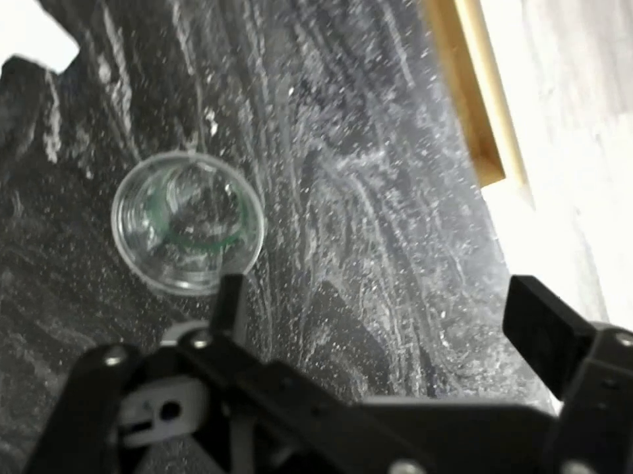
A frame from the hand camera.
> Quick one: depth of the whole cup at (186, 223)? Measure in millimeters. Digits only.
394
> quick q: the spot at pixel (81, 162) under 190 millimeters from the cam? Answer yes or no.
No
> What's the depth to the spot at pixel (32, 261)? Measure in millimeters. Digits only.
408
